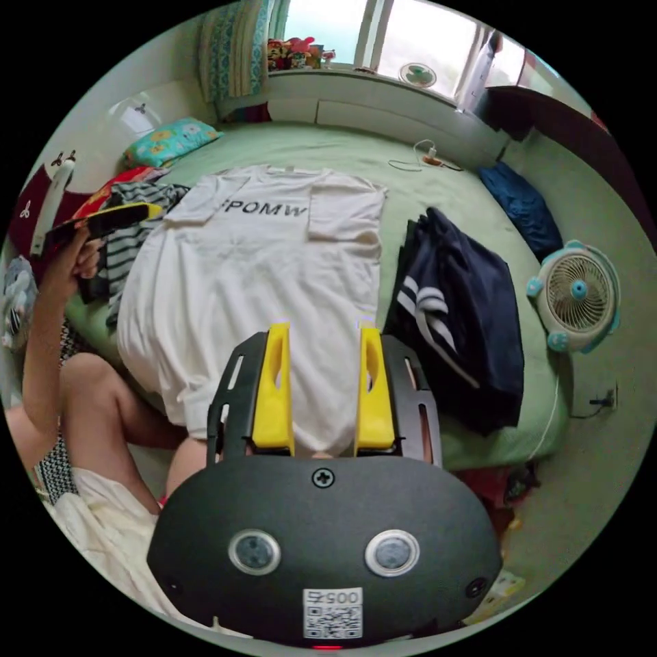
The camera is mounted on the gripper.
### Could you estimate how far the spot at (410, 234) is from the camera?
0.296 m.

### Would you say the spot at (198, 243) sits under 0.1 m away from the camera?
No.

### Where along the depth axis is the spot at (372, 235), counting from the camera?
0.302 m.

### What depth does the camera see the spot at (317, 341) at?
0.239 m.

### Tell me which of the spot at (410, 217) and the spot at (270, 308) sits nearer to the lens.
The spot at (270, 308).

